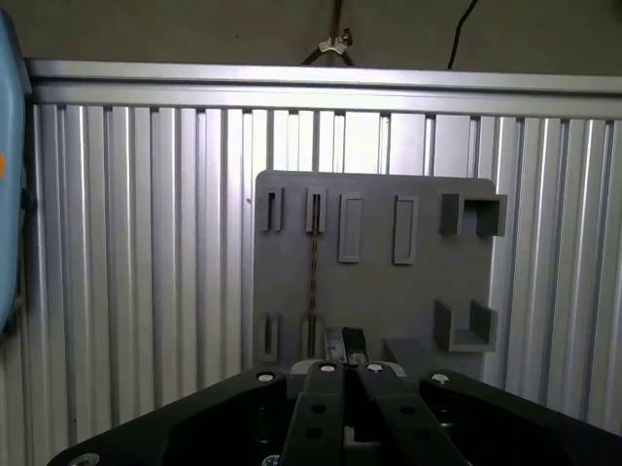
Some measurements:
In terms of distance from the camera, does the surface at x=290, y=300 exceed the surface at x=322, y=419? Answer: Yes
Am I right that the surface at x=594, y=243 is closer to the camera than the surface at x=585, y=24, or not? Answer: Yes
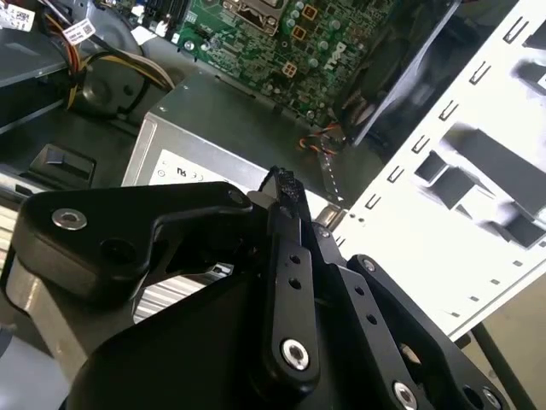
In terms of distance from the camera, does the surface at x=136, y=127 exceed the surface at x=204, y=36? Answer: Yes
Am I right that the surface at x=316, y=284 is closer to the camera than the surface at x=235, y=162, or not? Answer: Yes
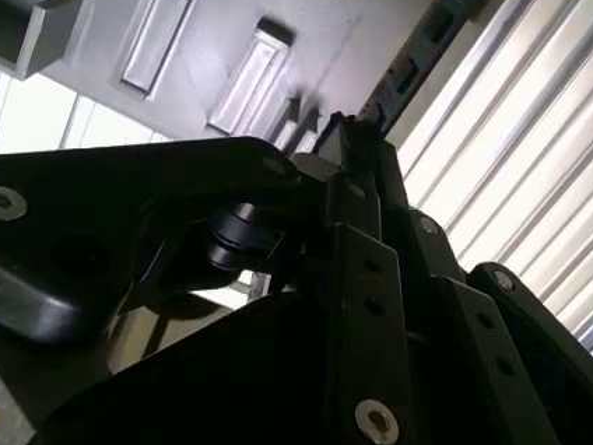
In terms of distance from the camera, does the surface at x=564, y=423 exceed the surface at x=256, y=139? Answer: No
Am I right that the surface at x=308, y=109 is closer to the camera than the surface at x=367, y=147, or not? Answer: No
